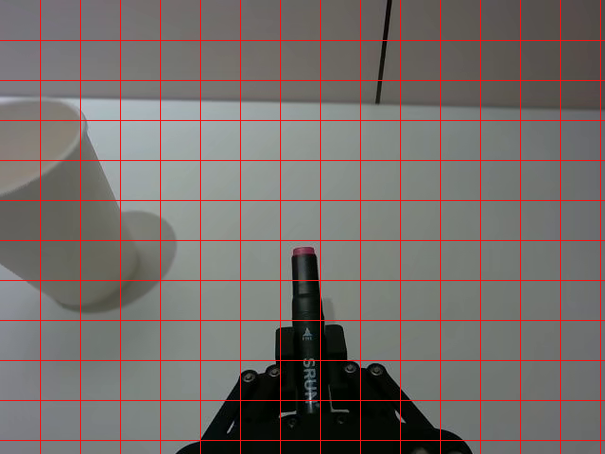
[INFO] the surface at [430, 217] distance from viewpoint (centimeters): 27.3
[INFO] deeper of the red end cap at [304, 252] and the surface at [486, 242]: surface at [486, 242]
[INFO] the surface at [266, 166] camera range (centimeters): 31.1
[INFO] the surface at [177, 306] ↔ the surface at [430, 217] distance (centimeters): 18.8
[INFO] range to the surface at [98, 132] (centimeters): 34.9
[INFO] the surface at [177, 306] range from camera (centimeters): 24.1
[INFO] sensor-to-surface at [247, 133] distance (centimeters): 33.8
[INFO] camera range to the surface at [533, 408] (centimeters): 20.4
